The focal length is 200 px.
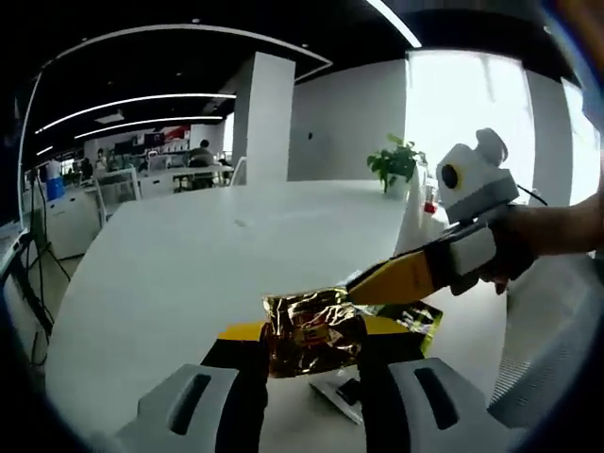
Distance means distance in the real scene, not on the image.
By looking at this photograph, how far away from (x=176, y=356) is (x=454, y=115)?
2.861 metres

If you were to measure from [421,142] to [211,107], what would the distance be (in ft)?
17.533

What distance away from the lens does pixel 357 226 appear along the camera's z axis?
0.540 metres

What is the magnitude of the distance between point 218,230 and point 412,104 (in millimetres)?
2772

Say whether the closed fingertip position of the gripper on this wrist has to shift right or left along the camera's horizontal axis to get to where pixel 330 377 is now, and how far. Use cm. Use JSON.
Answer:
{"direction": "right", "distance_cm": 2.5}

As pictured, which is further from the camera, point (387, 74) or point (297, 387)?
point (387, 74)

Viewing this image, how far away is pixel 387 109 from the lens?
7.374ft

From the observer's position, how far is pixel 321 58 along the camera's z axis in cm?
242.4

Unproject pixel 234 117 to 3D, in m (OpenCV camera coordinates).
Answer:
(-1.153, -1.738, 2.714)

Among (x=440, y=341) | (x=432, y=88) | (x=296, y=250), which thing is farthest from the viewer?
(x=432, y=88)

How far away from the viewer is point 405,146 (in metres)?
0.976

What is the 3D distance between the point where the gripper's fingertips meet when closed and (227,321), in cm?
13.3

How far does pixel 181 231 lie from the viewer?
421mm

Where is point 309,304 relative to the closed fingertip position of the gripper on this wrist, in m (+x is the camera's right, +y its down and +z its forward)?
(0.004, 0.001, 0.000)

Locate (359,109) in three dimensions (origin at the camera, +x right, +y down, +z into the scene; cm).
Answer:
(78.4, -175.2, 255.3)

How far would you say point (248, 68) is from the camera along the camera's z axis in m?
2.234

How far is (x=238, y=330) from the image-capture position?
0.086 metres

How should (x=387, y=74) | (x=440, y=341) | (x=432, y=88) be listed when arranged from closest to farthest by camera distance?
(x=440, y=341) → (x=432, y=88) → (x=387, y=74)

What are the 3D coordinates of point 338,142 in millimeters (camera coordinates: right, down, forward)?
(502, -1319, 2957)

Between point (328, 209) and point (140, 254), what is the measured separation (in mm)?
569

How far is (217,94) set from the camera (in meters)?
3.702

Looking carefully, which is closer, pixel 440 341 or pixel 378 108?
pixel 440 341

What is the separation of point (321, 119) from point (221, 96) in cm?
283.3

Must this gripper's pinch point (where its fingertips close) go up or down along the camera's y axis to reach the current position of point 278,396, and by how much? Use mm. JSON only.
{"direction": "down", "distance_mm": 96}

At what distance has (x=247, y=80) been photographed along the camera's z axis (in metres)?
2.295

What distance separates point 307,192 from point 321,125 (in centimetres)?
271.1

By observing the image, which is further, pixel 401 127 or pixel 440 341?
pixel 401 127
